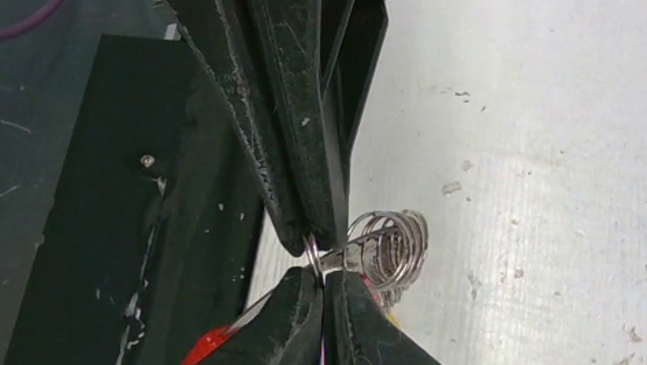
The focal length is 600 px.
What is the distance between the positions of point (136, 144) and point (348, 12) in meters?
0.264

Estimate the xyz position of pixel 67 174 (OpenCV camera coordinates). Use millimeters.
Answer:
(-164, -5, 384)

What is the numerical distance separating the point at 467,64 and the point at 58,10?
289mm

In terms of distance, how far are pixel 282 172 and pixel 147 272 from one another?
245 mm

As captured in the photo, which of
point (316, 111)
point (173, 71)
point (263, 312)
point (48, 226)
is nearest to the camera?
point (263, 312)

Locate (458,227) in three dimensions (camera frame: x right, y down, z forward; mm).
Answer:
(79, 27, 346)

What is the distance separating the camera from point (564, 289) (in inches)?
12.90

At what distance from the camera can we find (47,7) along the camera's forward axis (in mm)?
427

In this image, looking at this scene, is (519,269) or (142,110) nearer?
(519,269)

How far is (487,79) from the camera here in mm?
376

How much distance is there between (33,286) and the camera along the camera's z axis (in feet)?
1.187

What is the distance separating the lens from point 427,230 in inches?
13.63

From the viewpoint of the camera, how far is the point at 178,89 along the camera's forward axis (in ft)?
1.299

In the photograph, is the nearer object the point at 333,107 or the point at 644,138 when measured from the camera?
the point at 333,107

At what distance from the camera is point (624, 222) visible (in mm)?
336

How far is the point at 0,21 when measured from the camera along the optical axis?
432mm

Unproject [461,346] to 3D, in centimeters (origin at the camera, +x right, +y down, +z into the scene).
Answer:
(7.6, 9.1, 32.3)

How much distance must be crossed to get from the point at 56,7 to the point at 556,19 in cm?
34.3

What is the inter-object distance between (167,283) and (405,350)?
285mm

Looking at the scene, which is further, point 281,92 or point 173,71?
point 173,71

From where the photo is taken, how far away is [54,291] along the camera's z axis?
35.9 centimetres

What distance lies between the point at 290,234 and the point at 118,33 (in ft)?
1.072

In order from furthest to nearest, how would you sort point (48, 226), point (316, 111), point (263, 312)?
1. point (48, 226)
2. point (316, 111)
3. point (263, 312)
